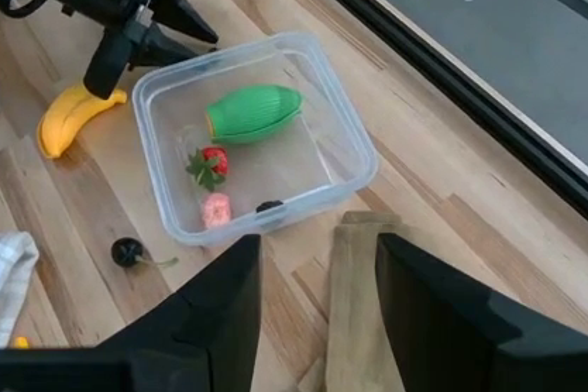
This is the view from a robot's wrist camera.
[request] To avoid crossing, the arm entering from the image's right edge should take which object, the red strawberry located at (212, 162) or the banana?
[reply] The red strawberry.
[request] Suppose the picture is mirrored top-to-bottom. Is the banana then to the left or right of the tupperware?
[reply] Left.
